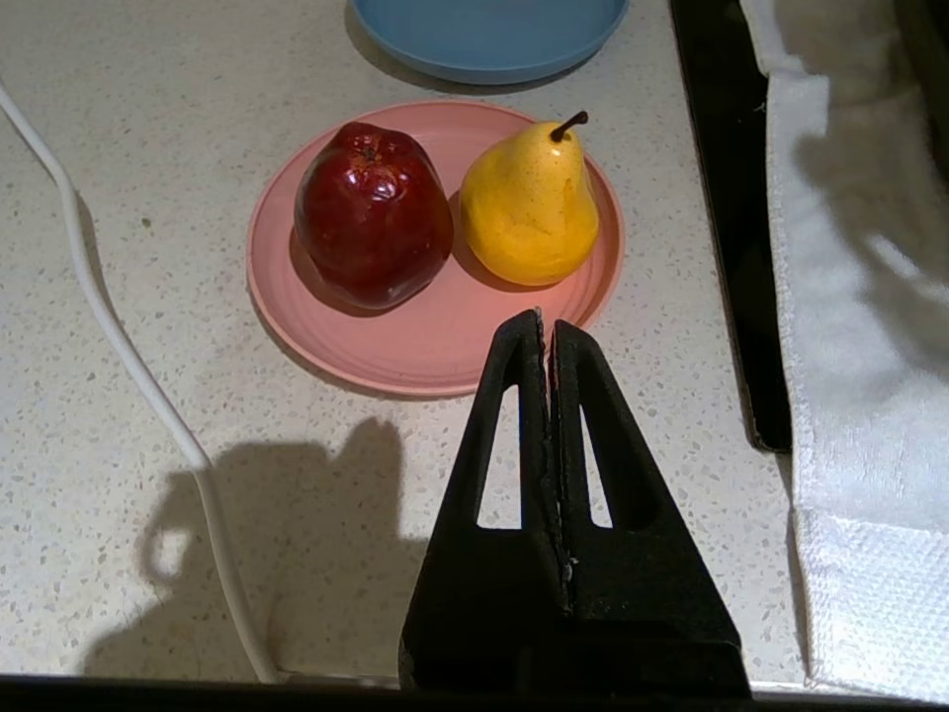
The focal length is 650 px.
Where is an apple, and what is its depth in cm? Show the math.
Pixel: (373, 212)
Opposite edges: (315, 158), (434, 277)
Size in pixels = sqrt((434 - 315)**2 + (277 - 158)**2) = 168 px
Real size ~ 7.2 cm
Distance from the camera = focal length * real size / size in pixels = 650 * 7.2 / 168 = 27.9 cm
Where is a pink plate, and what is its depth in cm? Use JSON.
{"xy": [425, 347], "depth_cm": 31.6}
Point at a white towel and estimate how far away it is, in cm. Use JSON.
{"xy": [909, 426], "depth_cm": 29.8}
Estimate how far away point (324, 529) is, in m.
0.277
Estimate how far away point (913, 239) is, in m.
0.352
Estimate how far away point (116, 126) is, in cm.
39.2
